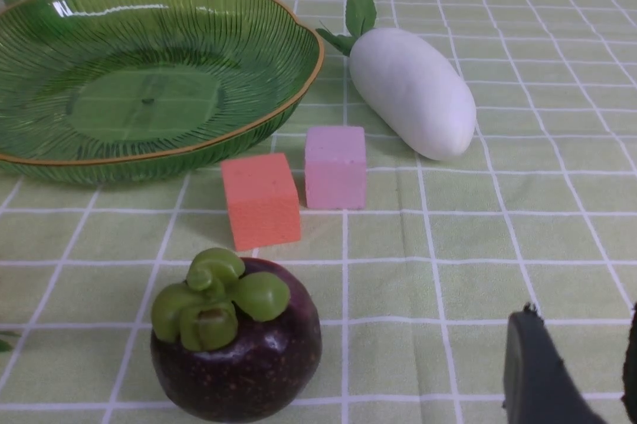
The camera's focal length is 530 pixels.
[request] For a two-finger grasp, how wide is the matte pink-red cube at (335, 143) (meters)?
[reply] 0.034 m.
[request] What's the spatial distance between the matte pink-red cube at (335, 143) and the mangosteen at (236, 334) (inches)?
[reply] 5.5 in.
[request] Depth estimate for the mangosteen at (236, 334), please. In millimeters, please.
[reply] 188 mm.
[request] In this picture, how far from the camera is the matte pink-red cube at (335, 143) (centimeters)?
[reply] 29.8 cm.
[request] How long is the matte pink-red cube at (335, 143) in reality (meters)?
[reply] 0.048 m.
